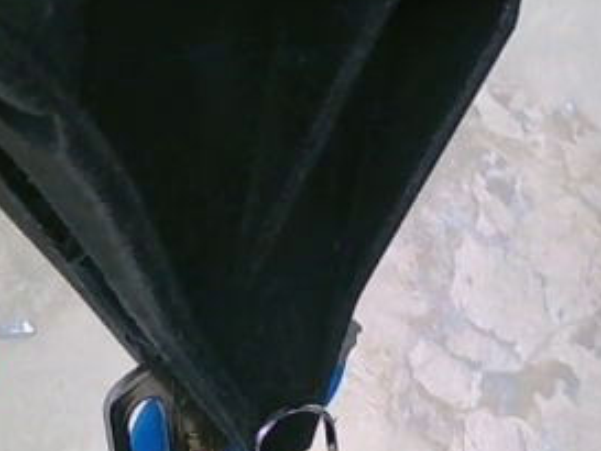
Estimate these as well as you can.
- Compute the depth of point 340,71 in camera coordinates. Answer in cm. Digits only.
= 9.8
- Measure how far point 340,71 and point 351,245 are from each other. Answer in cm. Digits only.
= 3.3
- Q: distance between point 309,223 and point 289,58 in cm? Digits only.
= 2.5
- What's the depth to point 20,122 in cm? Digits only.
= 7.6
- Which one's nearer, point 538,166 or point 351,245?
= point 351,245
